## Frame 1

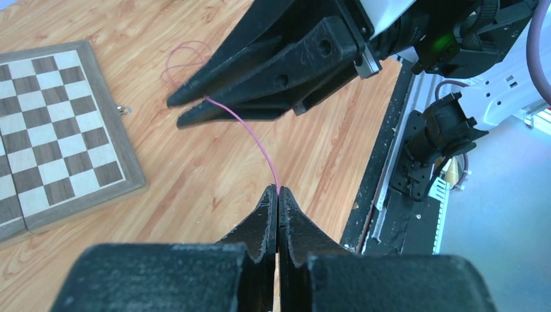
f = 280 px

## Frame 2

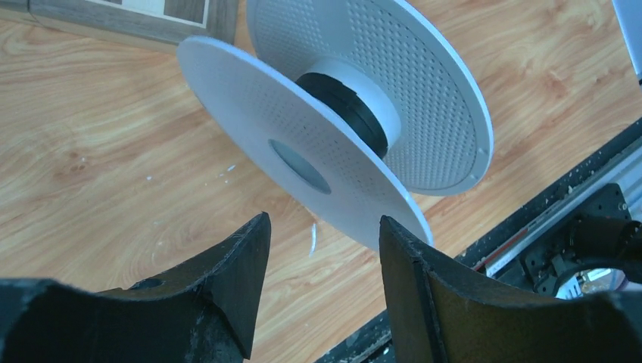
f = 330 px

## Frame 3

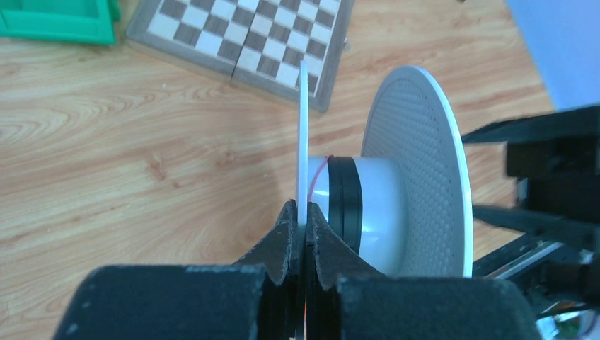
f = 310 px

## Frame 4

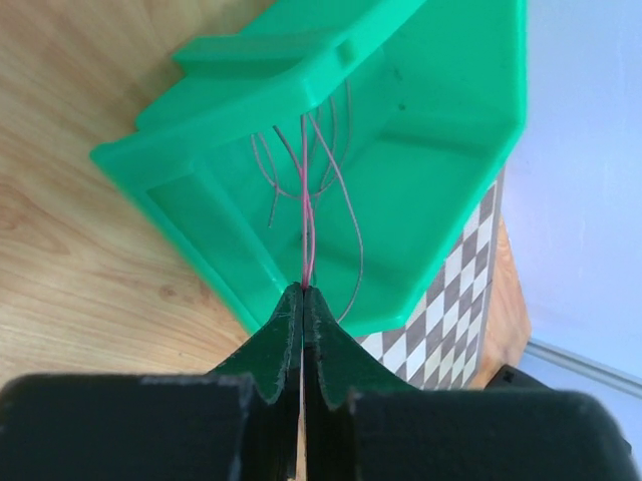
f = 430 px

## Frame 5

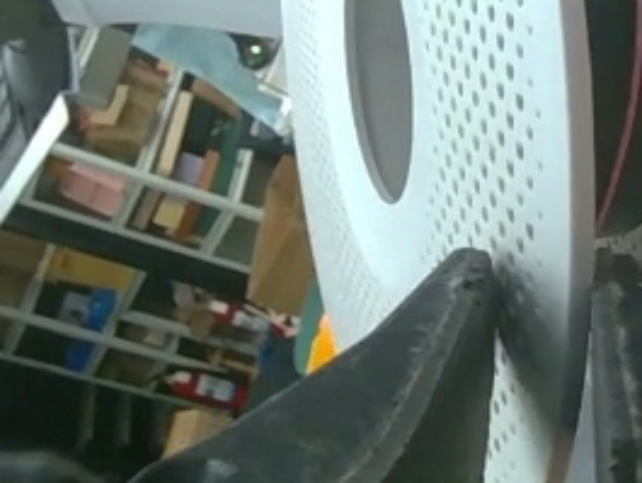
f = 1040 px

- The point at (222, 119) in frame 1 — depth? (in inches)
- 8.1 in
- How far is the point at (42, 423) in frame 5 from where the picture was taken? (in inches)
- 196.5 in
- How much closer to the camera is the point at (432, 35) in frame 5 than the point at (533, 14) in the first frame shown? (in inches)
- 2.1 in
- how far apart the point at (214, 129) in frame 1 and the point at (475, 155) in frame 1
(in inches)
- 21.3 in
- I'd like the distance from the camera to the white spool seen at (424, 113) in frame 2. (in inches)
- 6.8 in
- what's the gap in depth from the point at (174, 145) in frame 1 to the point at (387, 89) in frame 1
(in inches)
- 6.5 in
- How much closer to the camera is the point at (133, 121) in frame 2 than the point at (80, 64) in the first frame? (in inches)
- 6.7 in
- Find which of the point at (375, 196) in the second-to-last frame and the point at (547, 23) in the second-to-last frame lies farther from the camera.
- the point at (547, 23) in the second-to-last frame
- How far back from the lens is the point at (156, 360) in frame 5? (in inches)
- 190.1 in
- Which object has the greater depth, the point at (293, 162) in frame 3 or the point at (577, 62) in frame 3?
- the point at (577, 62) in frame 3
